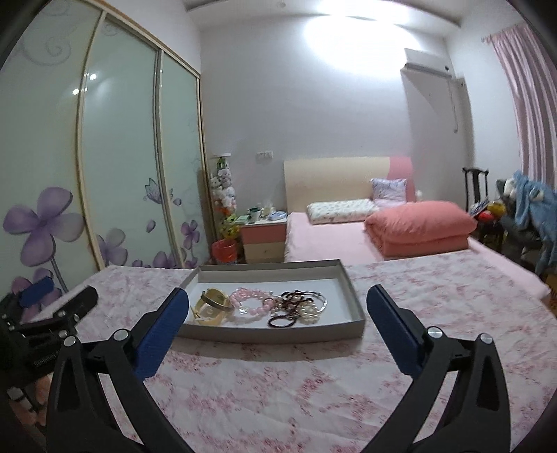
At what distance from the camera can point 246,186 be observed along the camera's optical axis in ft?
7.523

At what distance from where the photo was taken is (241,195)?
91.28 inches

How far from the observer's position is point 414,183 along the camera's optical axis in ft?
6.874

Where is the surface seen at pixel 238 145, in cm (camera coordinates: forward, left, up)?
(218.7, 42.9, 87.8)

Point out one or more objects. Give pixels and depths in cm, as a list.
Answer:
- cream-and-pink headboard (348,181): 212.1 cm
- folded salmon quilt (421,224): 102.1 cm
- pink floral cloth (278,383): 20.2 cm
- pink-and-cream nightstand (262,242): 207.7 cm

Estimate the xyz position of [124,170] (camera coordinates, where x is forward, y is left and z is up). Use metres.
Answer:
(1.054, 0.961, 0.347)

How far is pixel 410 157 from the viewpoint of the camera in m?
2.044

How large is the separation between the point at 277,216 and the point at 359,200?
851 millimetres

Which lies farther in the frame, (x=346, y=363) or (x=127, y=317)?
(x=127, y=317)

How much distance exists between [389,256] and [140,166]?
5.582 feet

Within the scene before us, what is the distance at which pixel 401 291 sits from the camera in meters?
0.343

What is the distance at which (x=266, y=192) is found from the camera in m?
2.291

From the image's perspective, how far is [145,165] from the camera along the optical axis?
127.9cm

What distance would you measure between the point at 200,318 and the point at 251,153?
83.54 inches

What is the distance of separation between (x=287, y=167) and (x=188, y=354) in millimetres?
2087

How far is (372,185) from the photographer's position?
2059mm

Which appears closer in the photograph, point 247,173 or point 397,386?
point 397,386

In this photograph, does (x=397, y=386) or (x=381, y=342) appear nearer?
(x=397, y=386)
